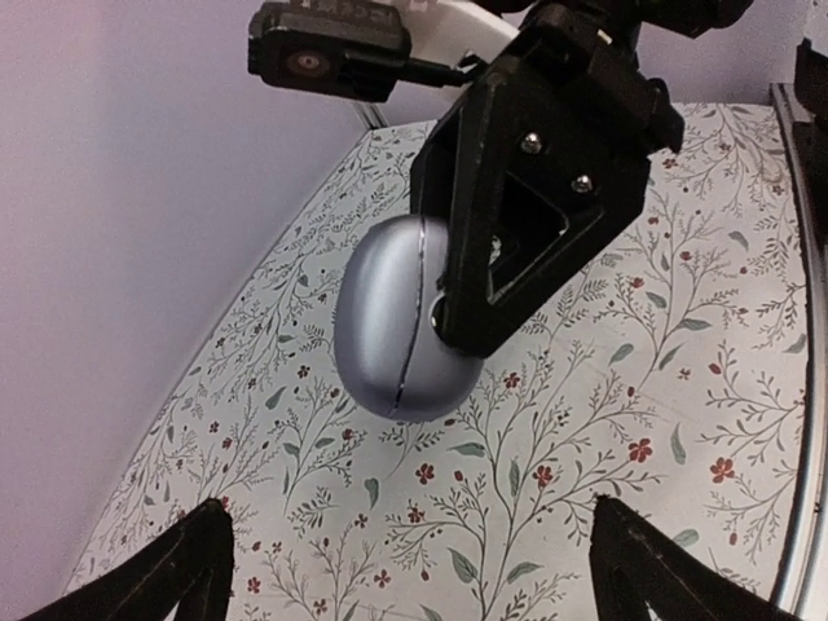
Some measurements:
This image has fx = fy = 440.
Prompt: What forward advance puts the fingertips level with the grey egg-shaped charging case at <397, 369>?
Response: 39 mm

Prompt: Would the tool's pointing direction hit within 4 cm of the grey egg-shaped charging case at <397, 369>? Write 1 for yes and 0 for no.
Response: 1

